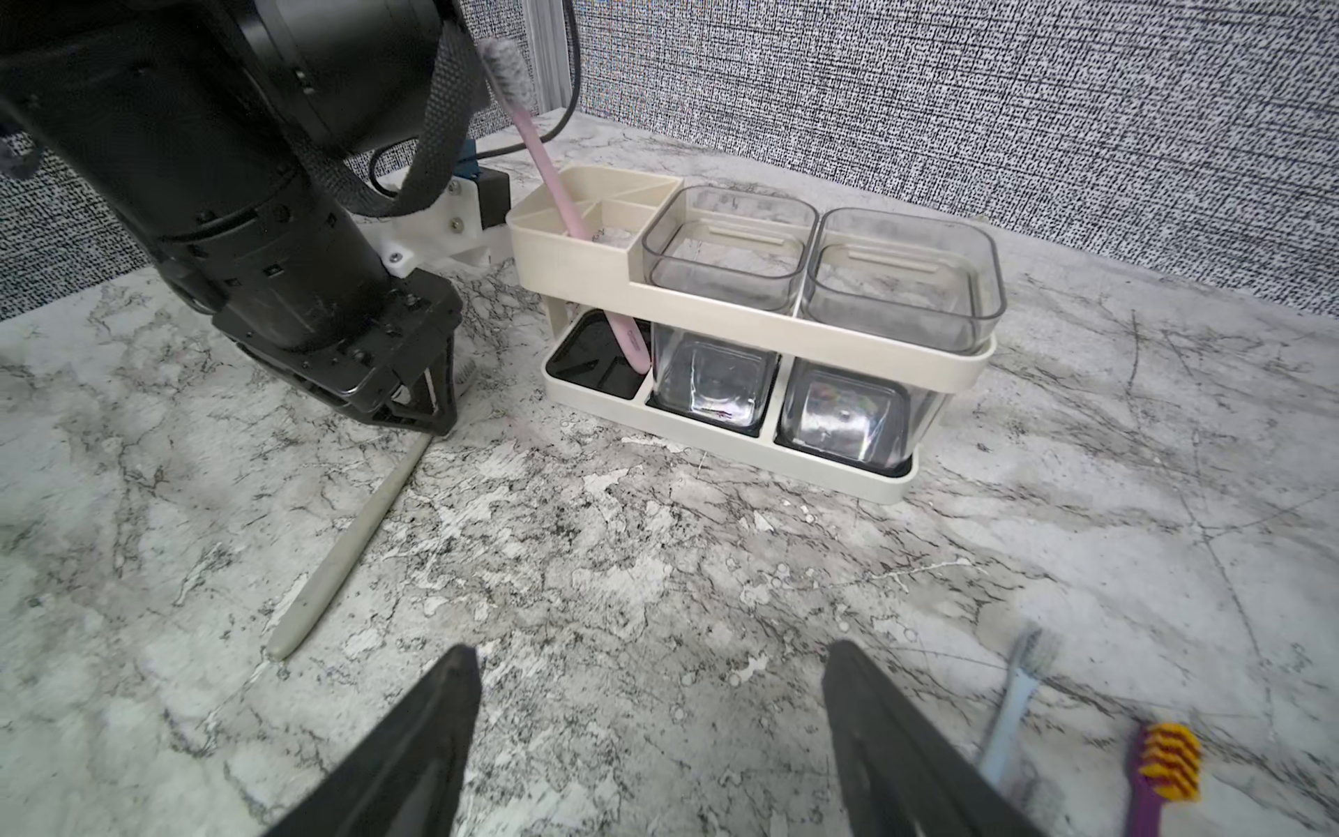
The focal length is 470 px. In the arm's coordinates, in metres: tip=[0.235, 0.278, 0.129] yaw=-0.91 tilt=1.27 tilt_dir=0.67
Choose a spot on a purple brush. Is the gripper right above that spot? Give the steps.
Purple brush: pixel (1158, 775)
Spot straight below the gripper: (664, 792)
Offset right in the image ≈ 0.175 m
Offset up in the image ≈ 0.004 m
Image right, in the arm's axes = (cos(yaw), sin(yaw)) = (cos(-0.91), sin(-0.91)) = (0.614, -0.790)
Image up, in the arm's axes = (-sin(yaw), cos(yaw)) = (0.790, 0.614)
Move = offset right × image right + offset up × image up = 0.175 × (0.614, -0.790) + 0.004 × (0.790, 0.614) = (0.111, -0.136) m
New position = tip + move = (0.235, 0.278) + (0.111, -0.136) = (0.346, 0.142) m
Length of the move = √(0.111² + (-0.136)²) = 0.176 m
Lined up (within 0.02 m)? 0.176 ≥ 0.02, so no
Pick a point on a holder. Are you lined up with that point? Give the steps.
Holder: pixel (725, 305)
Spot straight below the gripper: (664, 792)
Offset right in the image ≈ 0.031 m
Offset up in the image ≈ 0.148 m
Image right, in the arm's axes = (cos(yaw), sin(yaw)) = (cos(-0.91), sin(-0.91)) = (0.614, -0.790)
Image up, in the arm's axes = (-sin(yaw), cos(yaw)) = (0.790, 0.614)
Move = offset right × image right + offset up × image up = 0.031 × (0.614, -0.790) + 0.148 × (0.790, 0.614) = (0.136, 0.066) m
New position = tip + move = (0.235, 0.278) + (0.136, 0.066) = (0.371, 0.344) m
Length of the move = √(0.136² + 0.066²) = 0.151 m
Lined up (within 0.02 m)? 0.151 ≥ 0.02, so no
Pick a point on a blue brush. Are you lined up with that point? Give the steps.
Blue brush: pixel (1013, 702)
Spot straight below the gripper: (664, 792)
Offset right in the image ≈ 0.143 m
Offset up in the image ≈ 0.027 m
Image right, in the arm's axes = (cos(yaw), sin(yaw)) = (cos(-0.91), sin(-0.91)) = (0.614, -0.790)
Image up, in the arm's axes = (-sin(yaw), cos(yaw)) = (0.790, 0.614)
Move = offset right × image right + offset up × image up = 0.143 × (0.614, -0.790) + 0.027 × (0.790, 0.614) = (0.109, -0.096) m
New position = tip + move = (0.235, 0.278) + (0.109, -0.096) = (0.344, 0.182) m
Length of the move = √(0.109² + (-0.096)²) = 0.145 m
Lined up (within 0.02 m)? 0.145 ≥ 0.02, so no
